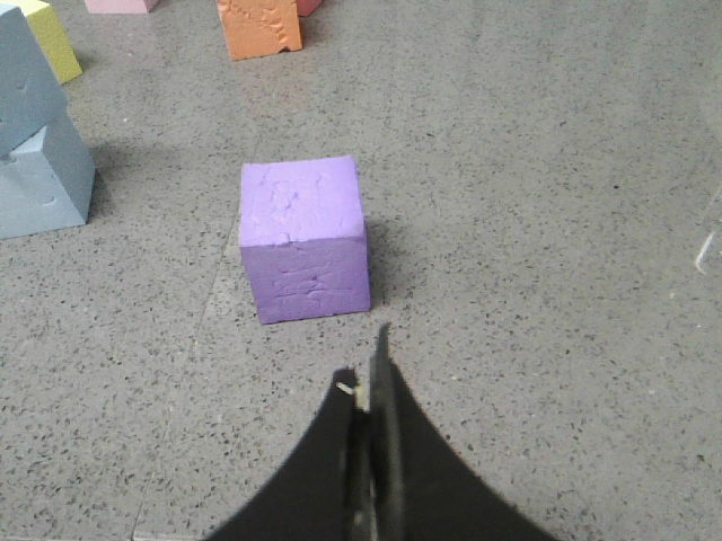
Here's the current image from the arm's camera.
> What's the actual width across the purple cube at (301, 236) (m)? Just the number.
0.057
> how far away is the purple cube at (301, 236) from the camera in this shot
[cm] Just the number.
25.3
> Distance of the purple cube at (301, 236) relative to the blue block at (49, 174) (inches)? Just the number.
6.7
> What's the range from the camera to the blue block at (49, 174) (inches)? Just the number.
12.7
